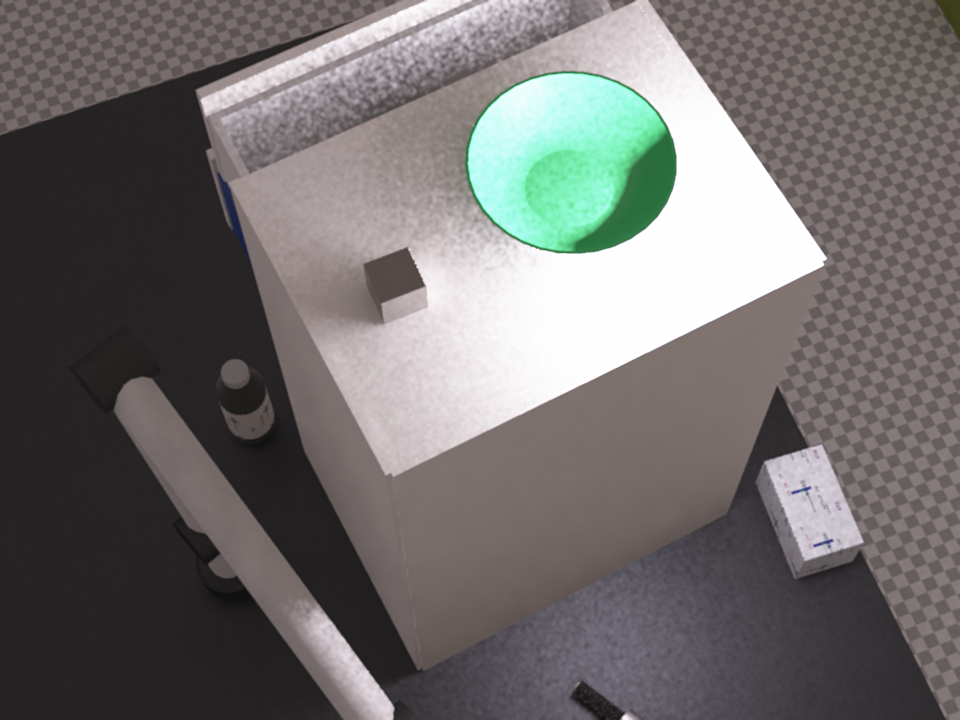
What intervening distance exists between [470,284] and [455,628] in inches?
21.09

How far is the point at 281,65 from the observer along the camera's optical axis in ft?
4.808

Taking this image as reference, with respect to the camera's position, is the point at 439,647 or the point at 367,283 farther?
the point at 439,647

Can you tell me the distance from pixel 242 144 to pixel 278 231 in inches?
6.84

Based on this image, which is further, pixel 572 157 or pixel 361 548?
pixel 361 548

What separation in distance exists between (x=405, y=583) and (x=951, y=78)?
2.117 metres

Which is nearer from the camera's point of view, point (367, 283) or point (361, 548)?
point (367, 283)

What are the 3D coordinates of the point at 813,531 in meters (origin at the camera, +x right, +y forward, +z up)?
(0.367, 1.852, -0.189)

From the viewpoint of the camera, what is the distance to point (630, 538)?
5.949 ft

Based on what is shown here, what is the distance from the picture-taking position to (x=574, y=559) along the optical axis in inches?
69.79

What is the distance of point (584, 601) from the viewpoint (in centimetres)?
189.3

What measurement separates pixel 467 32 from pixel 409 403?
16.10 inches

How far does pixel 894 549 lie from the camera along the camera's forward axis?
2884mm

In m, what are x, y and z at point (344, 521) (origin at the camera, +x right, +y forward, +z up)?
(-0.152, 1.885, -0.181)

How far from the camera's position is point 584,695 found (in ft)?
5.999

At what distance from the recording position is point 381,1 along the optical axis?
11.018 ft

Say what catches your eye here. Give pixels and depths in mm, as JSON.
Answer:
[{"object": "cube", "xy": [396, 285], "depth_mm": 1320}, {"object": "bottle", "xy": [245, 402], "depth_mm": 1875}]

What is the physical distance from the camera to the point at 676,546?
1.919 meters
